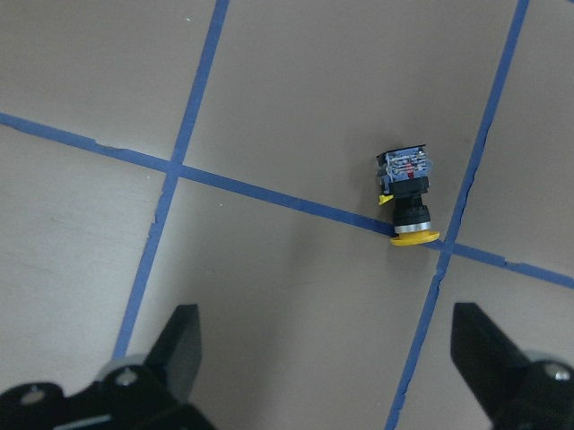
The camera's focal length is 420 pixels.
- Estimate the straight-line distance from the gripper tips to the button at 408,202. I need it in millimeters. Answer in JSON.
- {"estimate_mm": 191}
